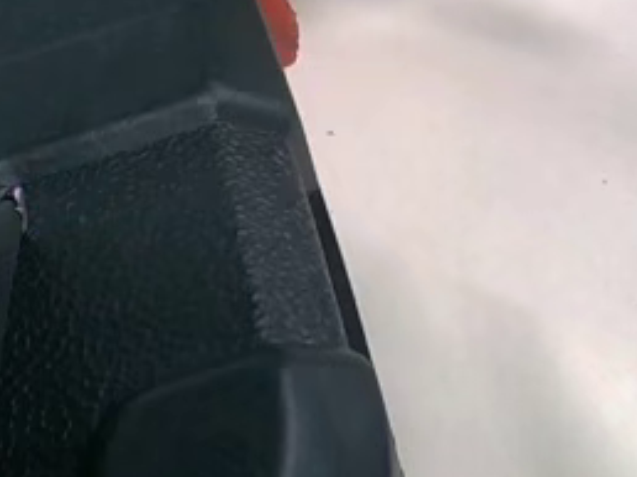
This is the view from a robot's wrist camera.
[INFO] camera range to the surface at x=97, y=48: 11.4 cm
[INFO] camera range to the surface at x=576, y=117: 17.3 cm
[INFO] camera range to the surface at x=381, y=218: 16.3 cm
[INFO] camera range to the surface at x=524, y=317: 15.2 cm
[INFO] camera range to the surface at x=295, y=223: 10.1 cm
